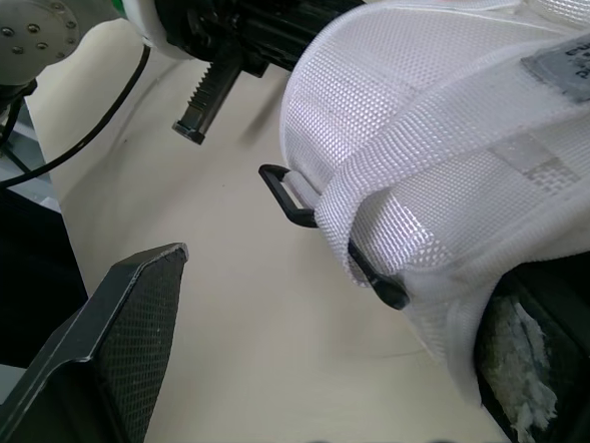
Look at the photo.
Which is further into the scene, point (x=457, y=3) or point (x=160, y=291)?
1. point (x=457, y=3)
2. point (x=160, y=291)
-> 1. point (x=457, y=3)
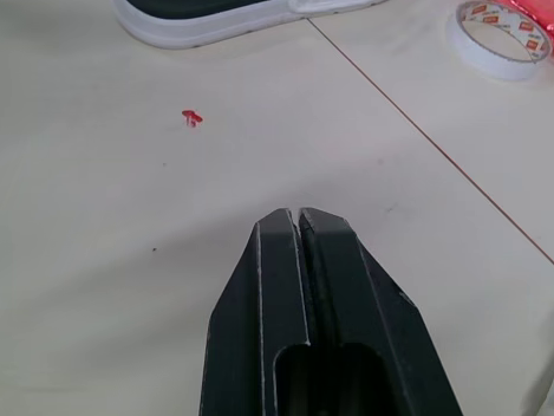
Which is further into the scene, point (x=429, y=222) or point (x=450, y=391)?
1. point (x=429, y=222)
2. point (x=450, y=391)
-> 1. point (x=429, y=222)
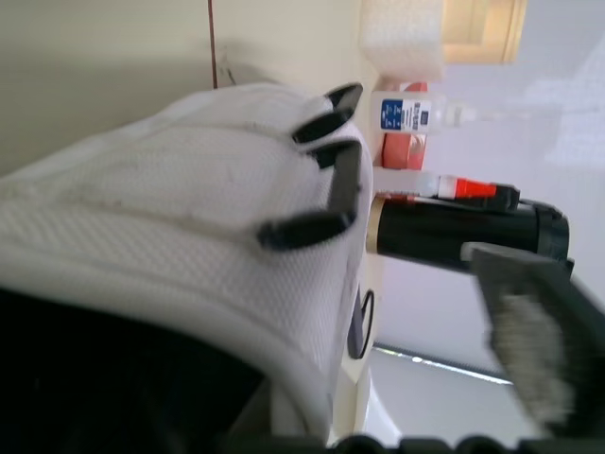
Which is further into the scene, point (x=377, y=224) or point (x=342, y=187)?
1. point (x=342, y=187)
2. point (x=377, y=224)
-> 2. point (x=377, y=224)
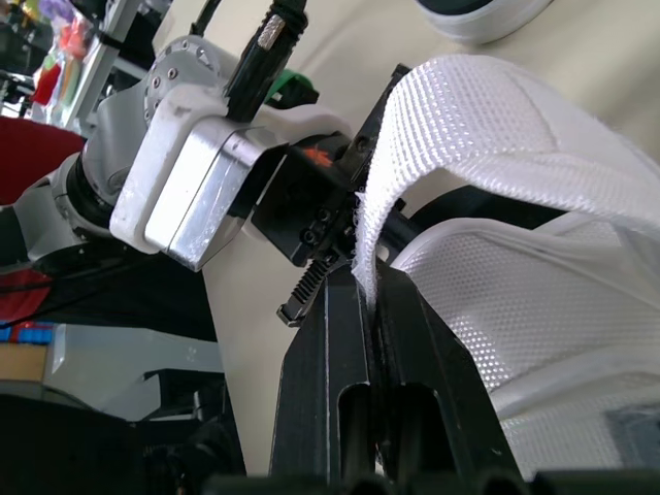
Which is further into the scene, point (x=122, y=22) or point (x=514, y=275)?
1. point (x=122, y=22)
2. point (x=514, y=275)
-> 1. point (x=122, y=22)
